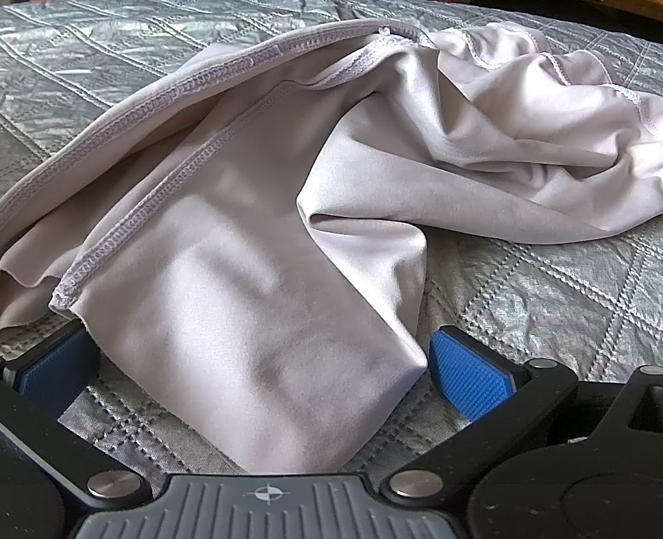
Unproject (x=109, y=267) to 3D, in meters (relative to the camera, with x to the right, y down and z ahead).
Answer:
(-0.064, 0.001, 0.114)

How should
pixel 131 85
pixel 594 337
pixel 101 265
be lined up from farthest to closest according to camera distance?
pixel 131 85 → pixel 594 337 → pixel 101 265

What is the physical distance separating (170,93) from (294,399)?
0.10 m

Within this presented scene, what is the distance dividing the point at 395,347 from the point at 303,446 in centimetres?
4.0

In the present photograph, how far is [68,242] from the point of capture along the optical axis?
128mm

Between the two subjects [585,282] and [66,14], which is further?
[66,14]

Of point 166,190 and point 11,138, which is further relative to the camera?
point 11,138

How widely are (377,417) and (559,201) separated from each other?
13.3 cm

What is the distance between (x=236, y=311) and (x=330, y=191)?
0.05m

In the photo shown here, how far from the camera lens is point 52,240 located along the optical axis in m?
0.12

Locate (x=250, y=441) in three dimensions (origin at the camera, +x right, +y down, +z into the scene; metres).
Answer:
(-0.020, 0.047, 0.110)

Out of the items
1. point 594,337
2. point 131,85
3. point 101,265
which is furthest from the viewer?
point 131,85

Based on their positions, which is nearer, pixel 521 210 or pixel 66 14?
pixel 521 210

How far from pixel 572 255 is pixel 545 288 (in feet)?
0.10

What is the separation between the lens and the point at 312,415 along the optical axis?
113 millimetres

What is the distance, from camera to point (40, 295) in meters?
0.12

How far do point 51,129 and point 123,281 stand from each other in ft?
0.50

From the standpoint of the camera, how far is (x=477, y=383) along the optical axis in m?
0.11

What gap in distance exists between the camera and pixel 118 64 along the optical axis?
25.0 cm

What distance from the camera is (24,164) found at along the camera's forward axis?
0.18 m

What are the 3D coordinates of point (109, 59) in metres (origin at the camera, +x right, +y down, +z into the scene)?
(-0.158, -0.150, 0.254)

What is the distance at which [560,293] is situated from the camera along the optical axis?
167mm

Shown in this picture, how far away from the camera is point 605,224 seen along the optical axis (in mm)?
192
